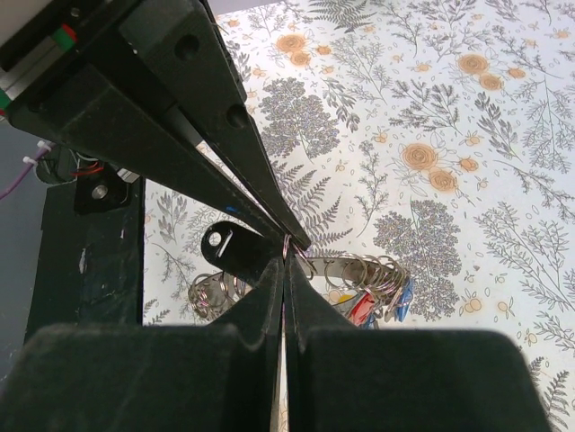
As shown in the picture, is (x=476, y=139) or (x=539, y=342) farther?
(x=476, y=139)

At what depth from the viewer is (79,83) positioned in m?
0.094

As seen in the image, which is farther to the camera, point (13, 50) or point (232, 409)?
point (13, 50)

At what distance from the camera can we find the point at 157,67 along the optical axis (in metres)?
0.098

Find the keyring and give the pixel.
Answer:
[364,270]

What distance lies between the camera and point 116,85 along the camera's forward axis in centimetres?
9.8

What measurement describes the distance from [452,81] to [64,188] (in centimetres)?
53.2

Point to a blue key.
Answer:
(404, 293)

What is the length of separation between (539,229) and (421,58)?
0.284m

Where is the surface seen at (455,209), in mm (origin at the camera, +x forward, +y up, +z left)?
(380, 12, -182)

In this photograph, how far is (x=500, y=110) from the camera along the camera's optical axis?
438mm

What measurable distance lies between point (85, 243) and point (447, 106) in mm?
477

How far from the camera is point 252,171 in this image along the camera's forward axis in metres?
0.144

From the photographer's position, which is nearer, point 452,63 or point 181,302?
point 181,302

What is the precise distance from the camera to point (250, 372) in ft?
0.157

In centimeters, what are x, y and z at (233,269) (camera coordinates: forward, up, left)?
(16.0, -2.2, 2.5)

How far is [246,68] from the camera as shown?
0.527m

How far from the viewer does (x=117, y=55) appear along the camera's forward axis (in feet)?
0.326

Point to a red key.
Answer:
[359,309]

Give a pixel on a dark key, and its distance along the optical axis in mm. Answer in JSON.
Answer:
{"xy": [229, 247], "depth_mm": 161}

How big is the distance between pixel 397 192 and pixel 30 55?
1.183 feet
